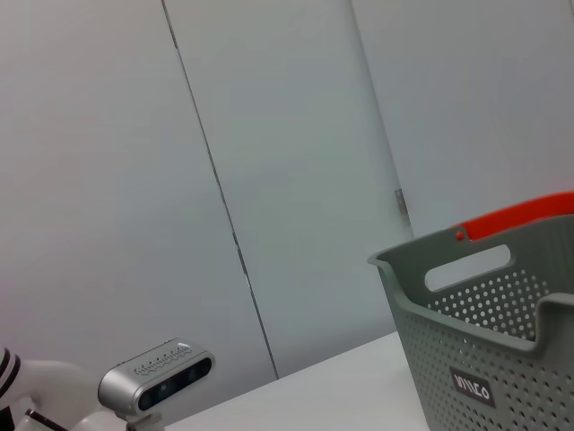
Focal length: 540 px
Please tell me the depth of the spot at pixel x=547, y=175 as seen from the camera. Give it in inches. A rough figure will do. ~26in.
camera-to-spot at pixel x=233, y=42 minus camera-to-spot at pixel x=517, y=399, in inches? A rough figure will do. ~21in.
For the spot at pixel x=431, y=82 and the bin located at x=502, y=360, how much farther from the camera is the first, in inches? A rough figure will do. ~16in.
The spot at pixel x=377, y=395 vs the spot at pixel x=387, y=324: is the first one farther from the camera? No.
